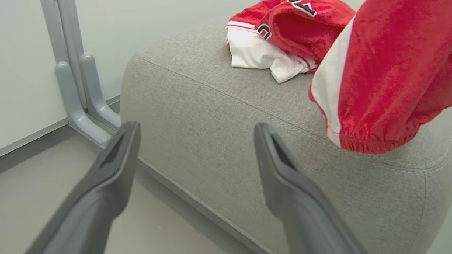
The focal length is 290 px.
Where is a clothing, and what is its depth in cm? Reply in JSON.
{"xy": [283, 32], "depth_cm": 38.8}
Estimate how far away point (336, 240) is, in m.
0.064
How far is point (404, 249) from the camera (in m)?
0.323
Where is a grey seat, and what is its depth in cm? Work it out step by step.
Pixel: (197, 101)
Endpoints: (121, 102), (446, 211)
Size in pixels = √((446 - 121)² + (211 - 102)²) = 343 px
Physical size ≈ 51.3 cm
Depth = focal length · physical size / size in pixels = 290 · 51.3 / 343 = 43.4 cm
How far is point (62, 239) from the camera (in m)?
0.062
